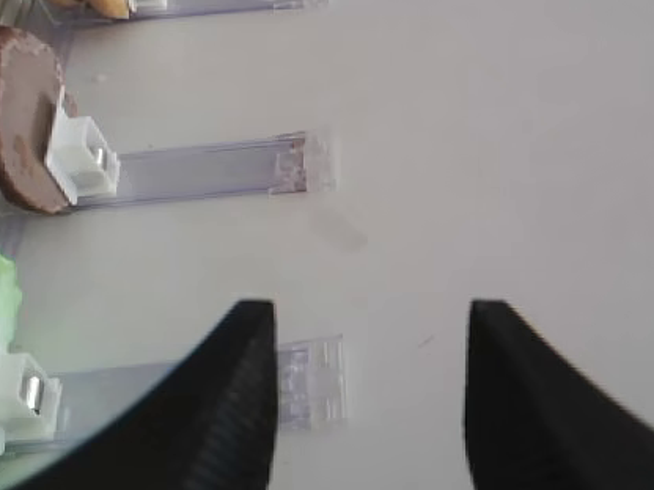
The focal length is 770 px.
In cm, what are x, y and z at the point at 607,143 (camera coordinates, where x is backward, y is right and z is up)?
(-39.7, 14.8, 5.4)

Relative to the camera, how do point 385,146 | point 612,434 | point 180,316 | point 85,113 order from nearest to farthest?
point 612,434 < point 180,316 < point 385,146 < point 85,113

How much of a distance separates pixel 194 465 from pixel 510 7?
44.4 centimetres

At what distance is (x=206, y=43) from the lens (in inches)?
18.70

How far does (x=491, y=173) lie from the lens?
1.293 ft

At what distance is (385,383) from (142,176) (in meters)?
0.178

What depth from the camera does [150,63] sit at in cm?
46.9

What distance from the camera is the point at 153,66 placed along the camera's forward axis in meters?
0.467

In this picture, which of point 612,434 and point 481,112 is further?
point 481,112

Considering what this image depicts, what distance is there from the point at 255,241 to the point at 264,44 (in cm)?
14.7

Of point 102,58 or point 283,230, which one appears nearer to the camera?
point 283,230

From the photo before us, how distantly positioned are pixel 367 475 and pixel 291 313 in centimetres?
8.3

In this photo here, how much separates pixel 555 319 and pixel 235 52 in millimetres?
253

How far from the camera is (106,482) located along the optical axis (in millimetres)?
72

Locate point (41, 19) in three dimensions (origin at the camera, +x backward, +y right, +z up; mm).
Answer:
(-499, -183, 145)

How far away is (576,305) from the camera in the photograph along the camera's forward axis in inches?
13.63

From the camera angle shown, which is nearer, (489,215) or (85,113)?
(489,215)

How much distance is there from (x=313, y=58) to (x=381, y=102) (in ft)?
0.185

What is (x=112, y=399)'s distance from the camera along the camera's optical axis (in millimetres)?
348

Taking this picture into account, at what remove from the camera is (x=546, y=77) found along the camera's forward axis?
16.88 inches

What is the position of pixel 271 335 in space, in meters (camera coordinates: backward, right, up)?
(-0.115, -0.008, -0.013)

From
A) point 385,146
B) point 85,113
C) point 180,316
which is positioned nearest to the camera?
point 180,316

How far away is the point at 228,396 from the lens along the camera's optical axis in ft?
0.294
